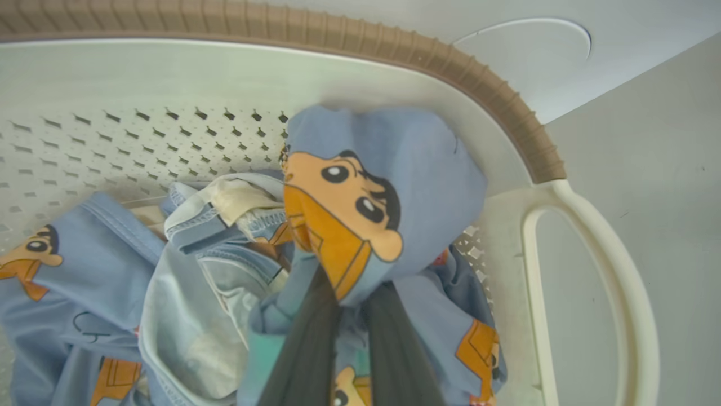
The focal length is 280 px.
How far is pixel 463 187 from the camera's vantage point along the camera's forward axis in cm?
9.9

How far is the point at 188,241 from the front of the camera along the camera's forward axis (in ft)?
0.477

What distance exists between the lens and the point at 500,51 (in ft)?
0.472

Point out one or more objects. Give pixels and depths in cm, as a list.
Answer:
- basket (169, 73): 9.3 cm
- clothes (428, 169): 9.0 cm

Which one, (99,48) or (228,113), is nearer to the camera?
(99,48)

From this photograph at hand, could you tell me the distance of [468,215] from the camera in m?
0.102

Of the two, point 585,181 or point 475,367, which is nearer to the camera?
point 475,367

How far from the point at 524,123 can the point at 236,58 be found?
0.332 feet

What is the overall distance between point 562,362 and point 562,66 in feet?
0.830

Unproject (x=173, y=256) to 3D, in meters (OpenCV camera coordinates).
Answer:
(-0.097, 0.031, 0.143)

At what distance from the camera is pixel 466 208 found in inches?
3.95

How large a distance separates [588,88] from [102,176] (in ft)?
1.023

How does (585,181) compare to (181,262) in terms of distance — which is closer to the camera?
(181,262)

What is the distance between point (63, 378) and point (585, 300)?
0.396 metres

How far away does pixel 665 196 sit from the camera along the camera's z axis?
0.320 meters

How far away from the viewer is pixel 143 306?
135mm

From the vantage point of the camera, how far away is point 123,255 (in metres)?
0.141

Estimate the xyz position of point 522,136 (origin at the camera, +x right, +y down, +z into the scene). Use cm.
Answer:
(5.9, -2.2, 9.9)
